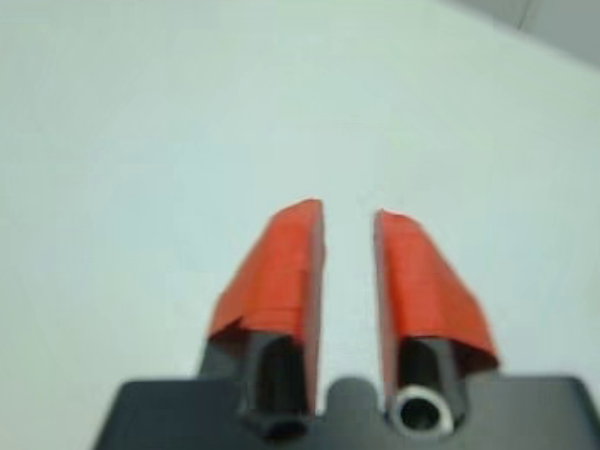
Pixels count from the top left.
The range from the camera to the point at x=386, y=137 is 16.6 inches.
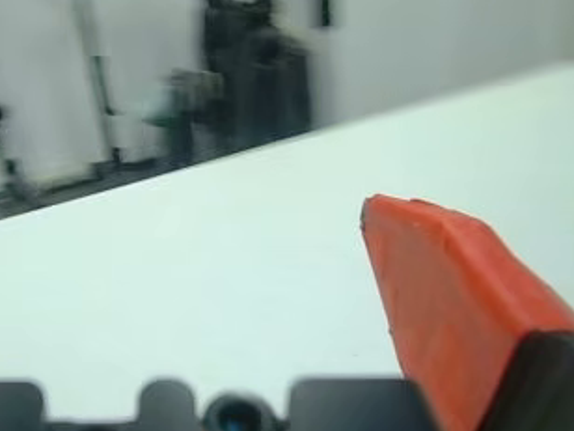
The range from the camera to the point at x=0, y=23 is 109.1 inches.
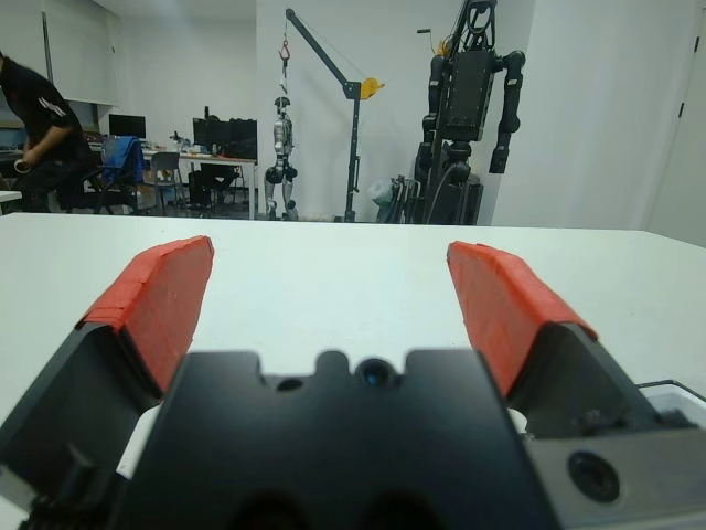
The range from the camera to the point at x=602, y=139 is 83.3 inches.
